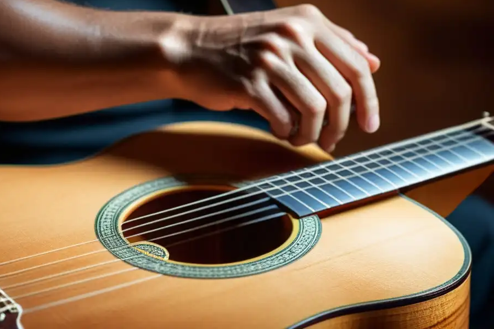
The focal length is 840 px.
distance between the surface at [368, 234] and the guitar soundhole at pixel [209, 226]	8.0 centimeters.
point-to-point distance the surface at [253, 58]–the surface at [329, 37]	4.0 centimeters.
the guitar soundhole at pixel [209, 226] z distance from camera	41.7 centimeters.
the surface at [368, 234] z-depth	38.1 centimeters.
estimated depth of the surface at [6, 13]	43.4 centimeters.
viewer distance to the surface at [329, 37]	42.8 centimeters.
